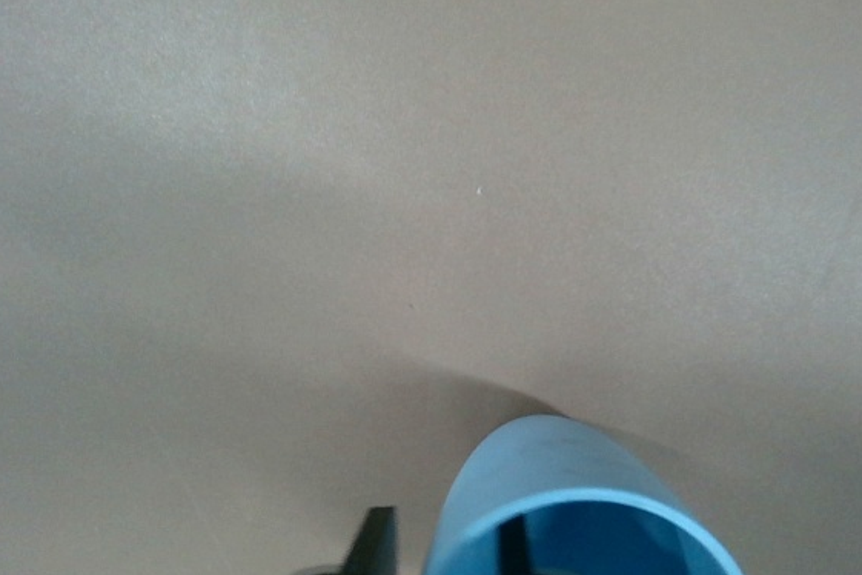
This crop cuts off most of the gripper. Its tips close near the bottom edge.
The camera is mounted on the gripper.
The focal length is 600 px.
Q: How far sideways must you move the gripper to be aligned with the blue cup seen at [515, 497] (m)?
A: Right by 0.017 metres
